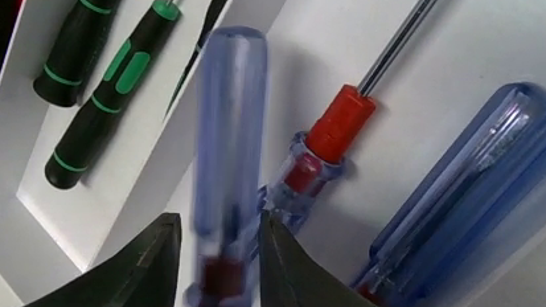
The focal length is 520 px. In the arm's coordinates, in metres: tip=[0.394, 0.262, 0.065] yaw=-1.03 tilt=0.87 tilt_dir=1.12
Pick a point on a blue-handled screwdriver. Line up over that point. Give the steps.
Blue-handled screwdriver: at (229, 135)
Where the gripper would land: (219, 225)
Error right in the image ≈ 0.006 m
Error up in the image ≈ 0.027 m
Image right, in the arm's axes = (cos(yaw), sin(yaw)) = (cos(-1.03), sin(-1.03)) = (0.515, -0.857)
Image up, in the arm's axes = (-sin(yaw), cos(yaw)) = (0.857, 0.515)
Move = error right × image right + error up × image up = 0.006 × (0.515, -0.857) + 0.027 × (0.857, 0.515) = (0.026, 0.009) m
Target = tip + move = (0.394, 0.262) + (0.026, 0.009) = (0.420, 0.271) m
Distance to move = √(0.026² + 0.009²) = 0.028 m
Lined up already (within 0.02 m)? 0.028 ≥ 0.02, so no
